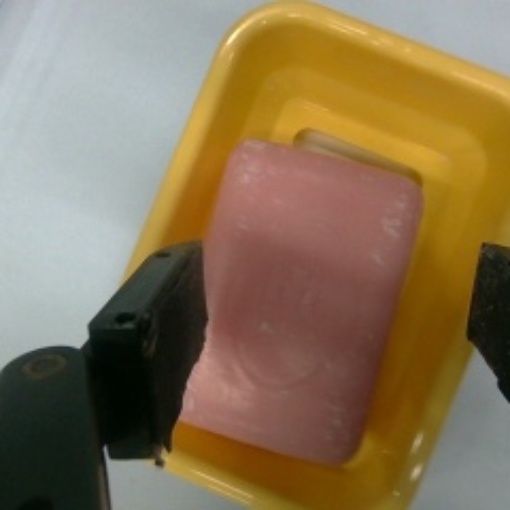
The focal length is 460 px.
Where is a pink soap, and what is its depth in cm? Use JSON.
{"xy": [304, 309], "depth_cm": 11.5}
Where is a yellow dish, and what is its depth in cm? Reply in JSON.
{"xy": [491, 128], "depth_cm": 12.7}
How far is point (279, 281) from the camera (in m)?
0.115
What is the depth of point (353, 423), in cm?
11.5
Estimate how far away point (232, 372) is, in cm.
11.6
